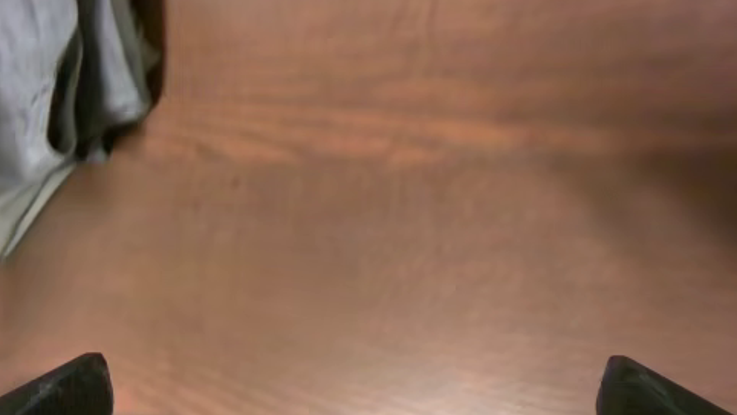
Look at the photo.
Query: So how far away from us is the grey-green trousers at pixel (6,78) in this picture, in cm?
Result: 39.0
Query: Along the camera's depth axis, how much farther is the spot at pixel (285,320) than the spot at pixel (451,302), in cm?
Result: 4.3
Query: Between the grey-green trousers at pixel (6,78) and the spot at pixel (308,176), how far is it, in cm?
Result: 27.6
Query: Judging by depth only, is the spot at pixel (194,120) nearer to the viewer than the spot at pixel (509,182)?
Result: no
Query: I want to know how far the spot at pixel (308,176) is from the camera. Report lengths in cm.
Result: 32.1
